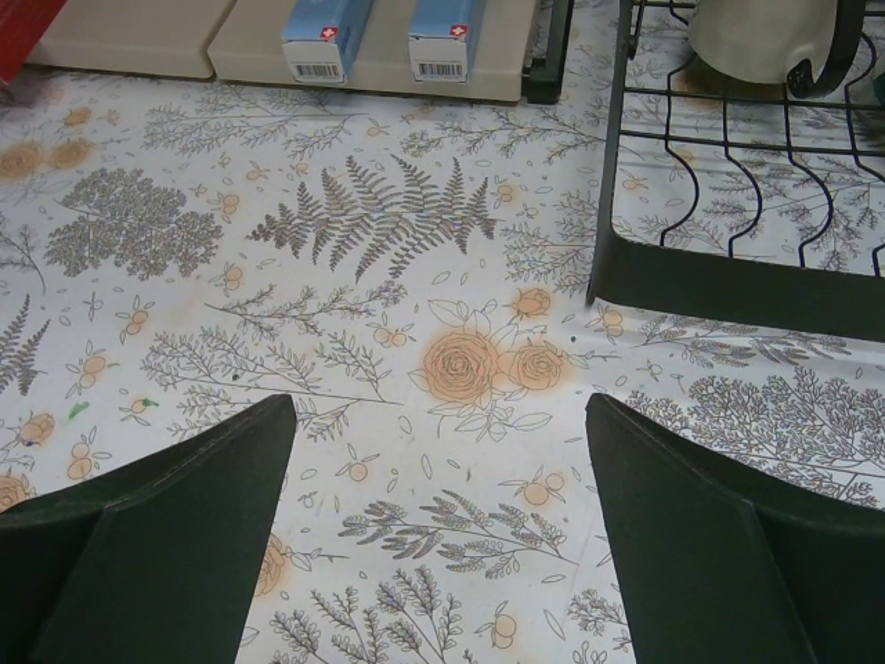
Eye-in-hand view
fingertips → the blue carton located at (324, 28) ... 29cm.
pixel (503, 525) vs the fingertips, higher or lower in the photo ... Lower.
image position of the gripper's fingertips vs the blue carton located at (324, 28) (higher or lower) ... Lower.
